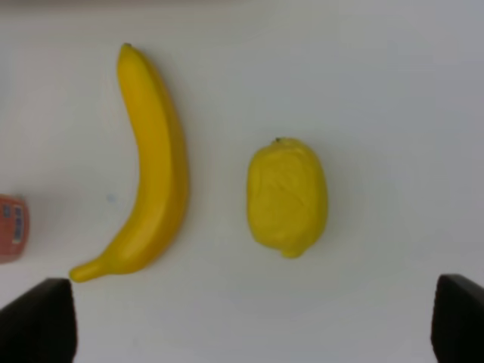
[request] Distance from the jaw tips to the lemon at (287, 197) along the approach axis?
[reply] About 18.1 centimetres
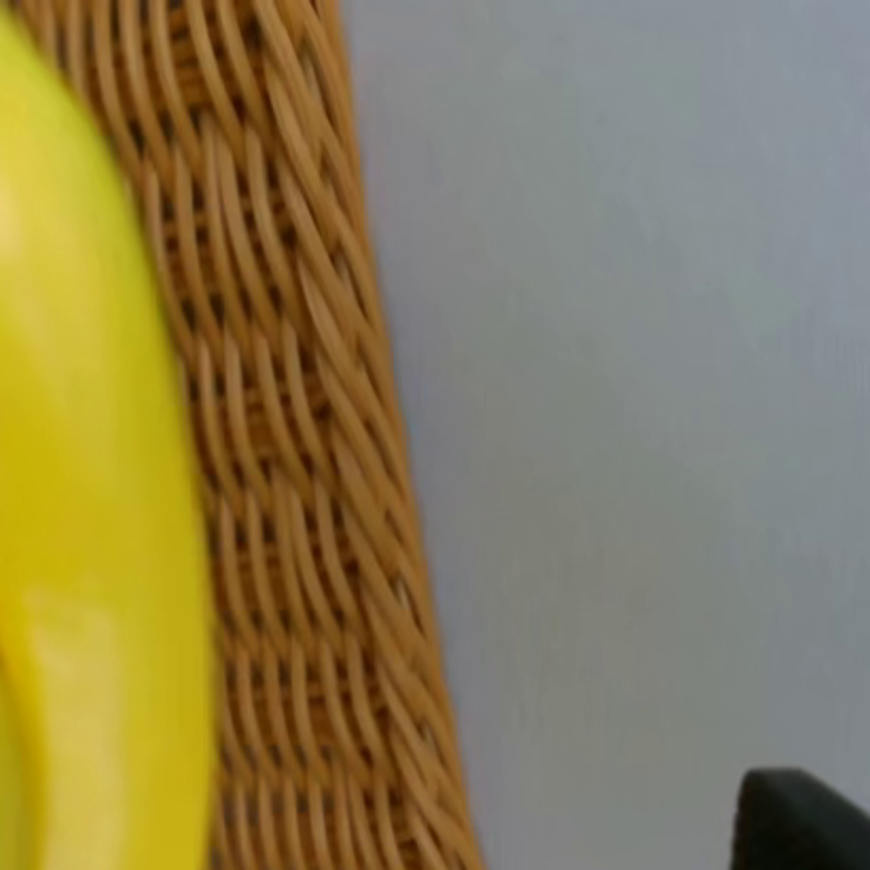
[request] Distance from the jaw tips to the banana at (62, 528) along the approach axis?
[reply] About 5.1 centimetres
